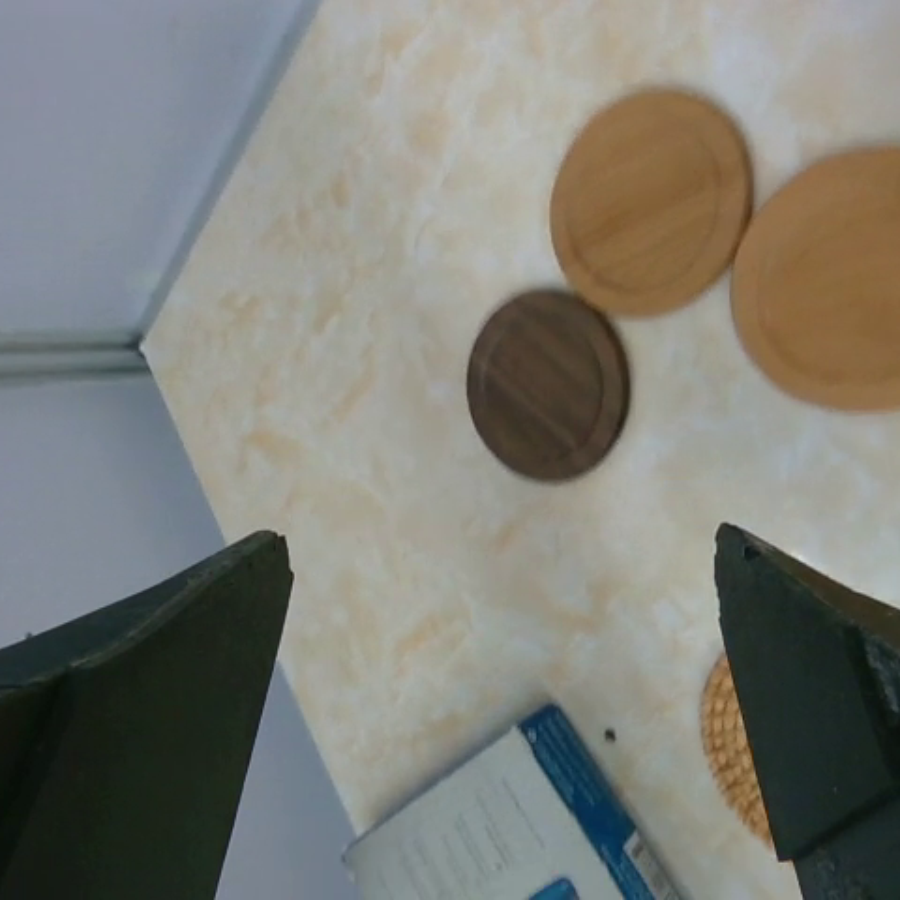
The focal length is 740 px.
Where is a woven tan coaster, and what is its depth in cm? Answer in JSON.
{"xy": [732, 752], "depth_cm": 30.3}
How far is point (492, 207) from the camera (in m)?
0.353
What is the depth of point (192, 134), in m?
0.489
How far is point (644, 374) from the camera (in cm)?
31.3
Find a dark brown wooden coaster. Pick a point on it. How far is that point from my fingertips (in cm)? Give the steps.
Where the fingertips would meet: pixel (498, 545), depth ~ 14.9 cm
Dark brown wooden coaster: pixel (550, 385), depth ~ 33.8 cm
Forward = object depth - fingertip depth = 33.8 - 14.9 = 18.9 cm
Right of the fingertips ~ 2.5 cm
Down from the fingertips ~ -4.9 cm
Straight-line distance = sqrt(forward**2 + right**2 + down**2) = sqrt(18.9**2 + 2.5**2 + (-4.9)**2) = 19.7 cm
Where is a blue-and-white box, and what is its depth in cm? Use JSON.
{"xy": [503, 846], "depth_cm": 35.4}
